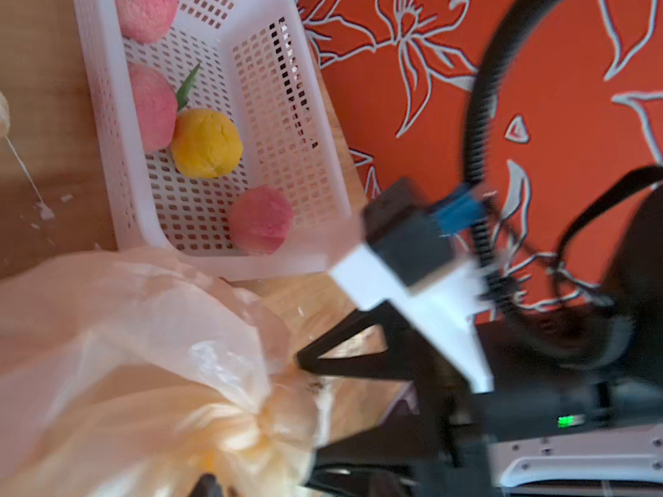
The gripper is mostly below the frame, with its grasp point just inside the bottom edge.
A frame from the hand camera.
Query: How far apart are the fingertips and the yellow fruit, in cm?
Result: 33.6
